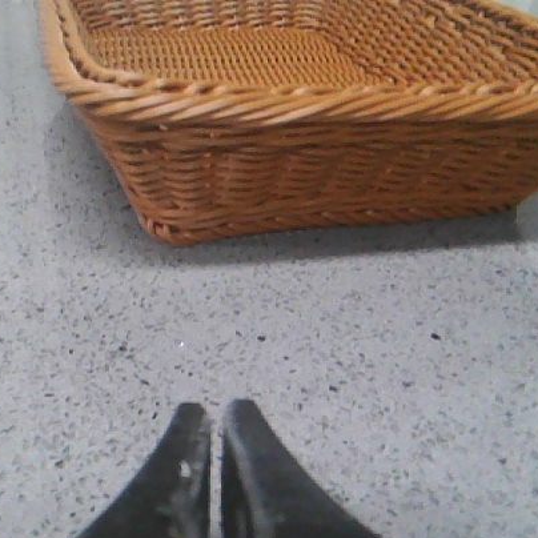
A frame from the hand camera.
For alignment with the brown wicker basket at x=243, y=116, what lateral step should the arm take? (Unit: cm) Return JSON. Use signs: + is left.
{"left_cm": -1.0}
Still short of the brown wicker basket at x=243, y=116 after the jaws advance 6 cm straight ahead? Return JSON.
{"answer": true}
